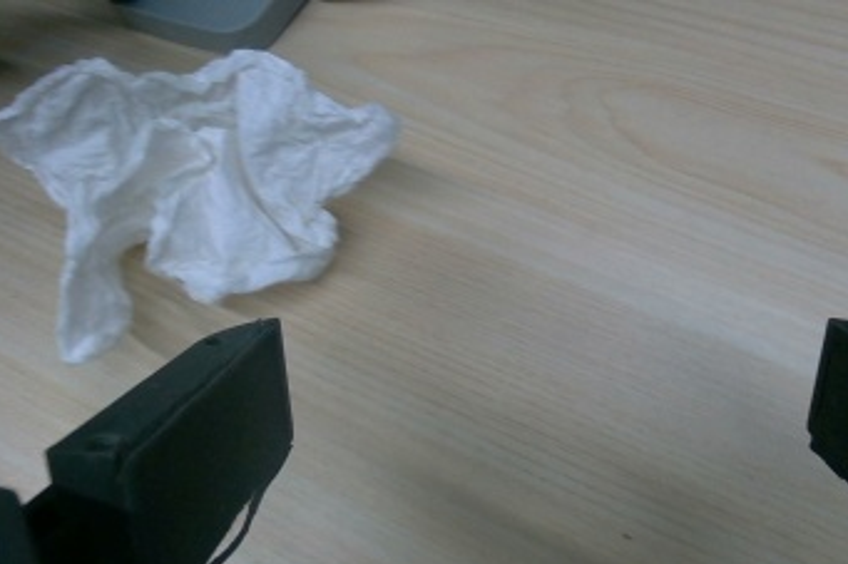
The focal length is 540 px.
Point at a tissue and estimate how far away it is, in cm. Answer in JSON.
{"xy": [200, 187], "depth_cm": 14.0}
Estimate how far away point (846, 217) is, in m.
0.152
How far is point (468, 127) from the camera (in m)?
0.171
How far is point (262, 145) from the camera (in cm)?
13.8
